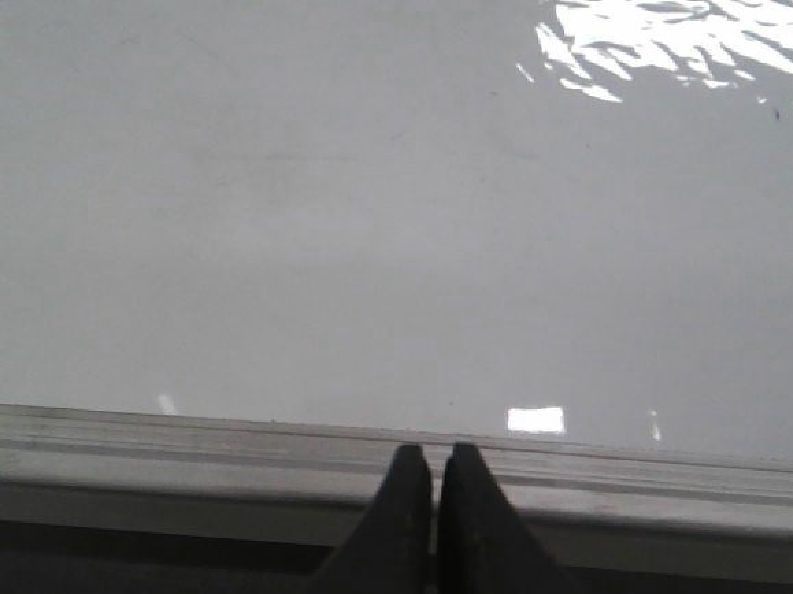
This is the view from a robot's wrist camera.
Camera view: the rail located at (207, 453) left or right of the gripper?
Left, as far as I can tell.
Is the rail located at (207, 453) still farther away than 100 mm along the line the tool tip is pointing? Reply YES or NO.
NO.
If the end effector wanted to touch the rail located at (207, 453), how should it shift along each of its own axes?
It's 61 mm left, 30 mm down and 59 mm forward.
